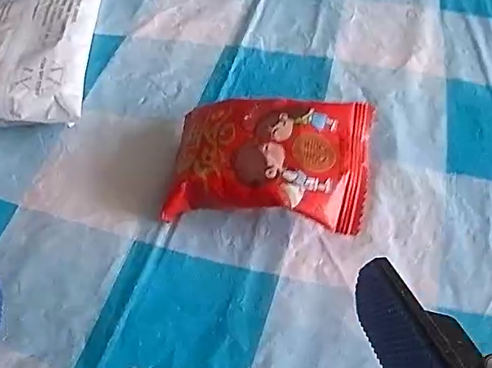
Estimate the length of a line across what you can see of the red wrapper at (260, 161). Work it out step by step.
Physical size ~ 6.9 cm
Edges: (177, 155), (368, 169)
Size in pixels = sqrt((368 - 177)**2 + (169 - 155)**2) = 192 px
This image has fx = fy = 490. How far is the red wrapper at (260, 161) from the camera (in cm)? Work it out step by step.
Distance = focal length * physical size / size in pixels = 490 * 6.9 / 192 = 17.6 cm
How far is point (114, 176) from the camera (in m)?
0.198
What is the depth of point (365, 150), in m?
0.167
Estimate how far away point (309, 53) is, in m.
0.227
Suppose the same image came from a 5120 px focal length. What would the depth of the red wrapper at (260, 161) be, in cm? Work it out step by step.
Distance = focal length * physical size / size in pixels = 5120 * 6.9 / 192 = 184.0 cm
